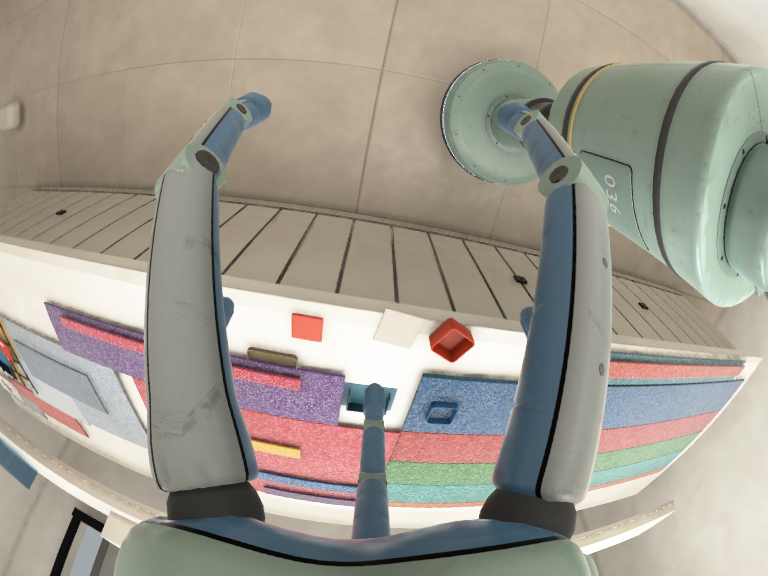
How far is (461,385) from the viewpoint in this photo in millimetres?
721

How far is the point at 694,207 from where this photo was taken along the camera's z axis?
19.2 cm

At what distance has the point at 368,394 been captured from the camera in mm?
213

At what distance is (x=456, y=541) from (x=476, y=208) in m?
1.399

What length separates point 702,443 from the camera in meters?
1.537

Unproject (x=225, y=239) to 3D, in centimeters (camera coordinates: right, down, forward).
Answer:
(-49.4, -15.1, 92.2)

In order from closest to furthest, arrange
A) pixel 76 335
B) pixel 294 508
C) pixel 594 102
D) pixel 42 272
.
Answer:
pixel 594 102, pixel 42 272, pixel 76 335, pixel 294 508

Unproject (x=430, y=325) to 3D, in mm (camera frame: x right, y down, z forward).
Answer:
(95, 76, 655)

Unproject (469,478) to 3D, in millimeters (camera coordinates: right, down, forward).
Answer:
(302, 672, 983)

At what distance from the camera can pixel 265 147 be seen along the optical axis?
1177mm

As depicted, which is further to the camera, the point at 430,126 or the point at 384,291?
the point at 430,126

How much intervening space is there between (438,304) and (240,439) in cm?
80.4

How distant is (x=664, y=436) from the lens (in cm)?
100.3

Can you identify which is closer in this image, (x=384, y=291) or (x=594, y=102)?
(x=594, y=102)

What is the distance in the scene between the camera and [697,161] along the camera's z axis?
175mm

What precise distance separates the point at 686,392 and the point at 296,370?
1.414 meters

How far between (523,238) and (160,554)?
154.1cm

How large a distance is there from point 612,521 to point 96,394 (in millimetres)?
4256

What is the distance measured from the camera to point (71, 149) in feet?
3.485

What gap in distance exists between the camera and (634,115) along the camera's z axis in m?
0.251

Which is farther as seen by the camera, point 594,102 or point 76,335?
point 76,335

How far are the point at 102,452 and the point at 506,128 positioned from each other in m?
2.112

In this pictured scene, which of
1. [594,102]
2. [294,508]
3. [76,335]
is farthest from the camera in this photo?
[294,508]
